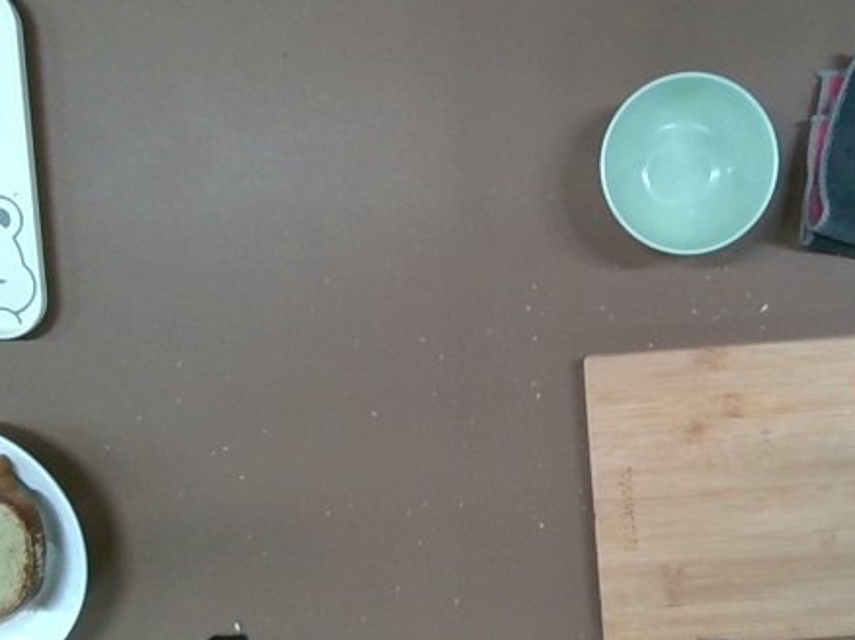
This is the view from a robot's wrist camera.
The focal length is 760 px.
For a two-finger grasp, how wide is the pale green bowl at 688,164? Reply in plain English. Answer: My estimate is 11.8 centimetres.
For the log: distance between the pale green bowl at 688,164 and the wooden cutting board at 748,525? Reply in plain English. Answer: That's roughly 27.8 centimetres.
